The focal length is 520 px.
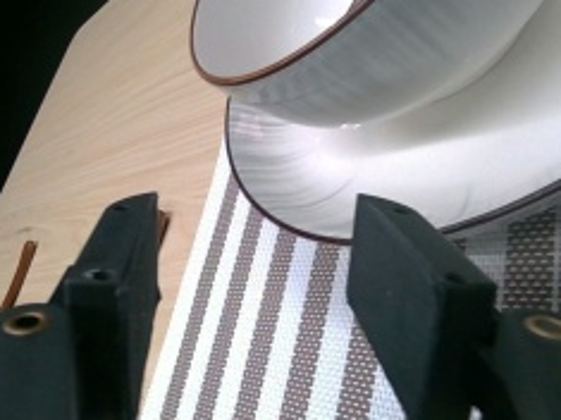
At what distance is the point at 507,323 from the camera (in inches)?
2.85

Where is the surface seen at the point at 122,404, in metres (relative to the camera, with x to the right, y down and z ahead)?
(-0.023, 0.029, 0.075)

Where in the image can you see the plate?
[466, 161]

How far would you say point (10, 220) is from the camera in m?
0.541

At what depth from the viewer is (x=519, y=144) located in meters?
0.145

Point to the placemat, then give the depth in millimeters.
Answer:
[273, 387], 183 millimeters

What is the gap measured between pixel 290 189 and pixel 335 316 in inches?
1.82

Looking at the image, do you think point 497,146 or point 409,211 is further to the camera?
point 497,146

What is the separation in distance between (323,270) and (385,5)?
103 mm

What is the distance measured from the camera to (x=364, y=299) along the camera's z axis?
100mm

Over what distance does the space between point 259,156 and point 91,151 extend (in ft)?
0.921

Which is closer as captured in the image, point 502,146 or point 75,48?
point 502,146

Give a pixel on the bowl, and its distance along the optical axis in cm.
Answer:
(368,17), 11.0 cm

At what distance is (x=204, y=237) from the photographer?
0.253 metres

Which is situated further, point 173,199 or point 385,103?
point 173,199

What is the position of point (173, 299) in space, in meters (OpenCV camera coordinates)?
(-0.053, 0.044, 0.250)

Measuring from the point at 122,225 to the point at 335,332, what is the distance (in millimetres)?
106

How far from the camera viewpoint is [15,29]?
1208 millimetres

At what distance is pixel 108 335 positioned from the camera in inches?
2.78

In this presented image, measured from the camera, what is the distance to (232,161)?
0.199 metres
